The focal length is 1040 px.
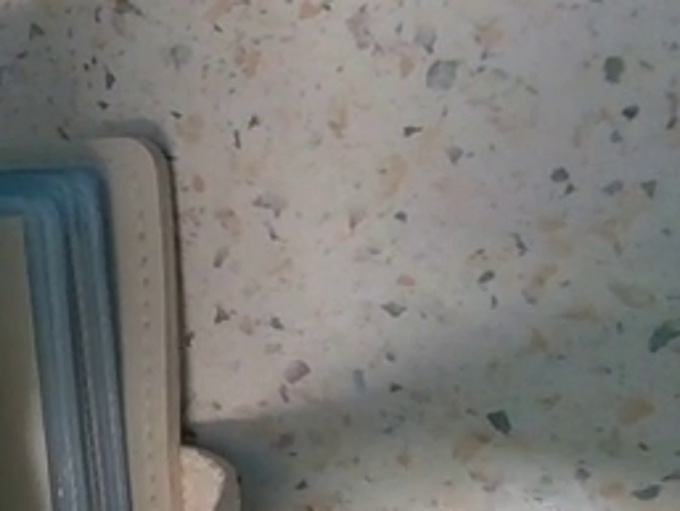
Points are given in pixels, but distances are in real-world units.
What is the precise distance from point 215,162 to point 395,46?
1.07 inches

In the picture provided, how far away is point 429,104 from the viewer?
12.0 cm

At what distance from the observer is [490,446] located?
0.123 meters

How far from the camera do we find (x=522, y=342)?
120mm

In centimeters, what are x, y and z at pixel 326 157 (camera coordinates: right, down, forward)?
(-0.2, -1.1, 12.6)

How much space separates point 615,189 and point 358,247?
0.030 metres

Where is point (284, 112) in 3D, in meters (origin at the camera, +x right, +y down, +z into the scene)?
(-0.007, -0.017, 0.127)

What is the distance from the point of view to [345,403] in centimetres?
13.0

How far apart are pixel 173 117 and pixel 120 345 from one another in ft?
0.098

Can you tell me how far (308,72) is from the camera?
125 millimetres

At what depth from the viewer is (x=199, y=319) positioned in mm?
137

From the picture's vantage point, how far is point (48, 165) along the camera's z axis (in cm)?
13.8

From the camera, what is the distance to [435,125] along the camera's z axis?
0.120 metres

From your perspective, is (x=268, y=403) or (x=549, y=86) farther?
(x=268, y=403)

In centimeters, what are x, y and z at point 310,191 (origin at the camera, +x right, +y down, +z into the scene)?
(-0.4, -0.7, 12.7)

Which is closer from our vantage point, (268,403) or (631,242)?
(631,242)

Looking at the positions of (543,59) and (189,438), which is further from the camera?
(189,438)

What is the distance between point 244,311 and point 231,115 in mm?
25

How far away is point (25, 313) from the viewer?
0.121m

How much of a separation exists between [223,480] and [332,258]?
0.110 ft

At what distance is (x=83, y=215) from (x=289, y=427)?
3.8 cm
